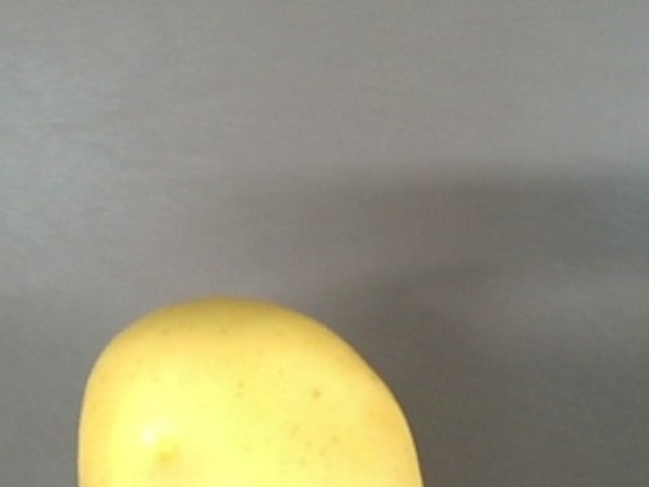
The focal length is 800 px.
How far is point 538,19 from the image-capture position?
247 mm

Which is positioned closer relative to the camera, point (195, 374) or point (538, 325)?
point (195, 374)

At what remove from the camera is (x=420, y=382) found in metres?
0.25

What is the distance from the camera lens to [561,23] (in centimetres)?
24.7

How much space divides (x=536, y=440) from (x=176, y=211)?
0.14 metres

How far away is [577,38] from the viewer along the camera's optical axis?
247mm

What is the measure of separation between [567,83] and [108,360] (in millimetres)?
175

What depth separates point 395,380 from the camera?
0.828 ft

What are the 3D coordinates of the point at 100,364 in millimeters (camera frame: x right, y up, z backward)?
(-37, -20, -131)

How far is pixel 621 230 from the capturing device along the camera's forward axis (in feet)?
0.82

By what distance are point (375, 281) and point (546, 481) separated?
0.09 metres

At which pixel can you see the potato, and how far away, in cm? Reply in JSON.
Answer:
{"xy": [246, 481], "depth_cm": 11.5}

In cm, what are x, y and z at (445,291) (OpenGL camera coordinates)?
(3.8, -1.5, -25.1)

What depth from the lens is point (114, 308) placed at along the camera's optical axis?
249 millimetres

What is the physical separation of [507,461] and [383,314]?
6.2 centimetres

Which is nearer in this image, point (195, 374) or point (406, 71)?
point (195, 374)

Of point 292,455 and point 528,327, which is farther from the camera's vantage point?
point 528,327

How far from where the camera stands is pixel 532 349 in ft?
0.83
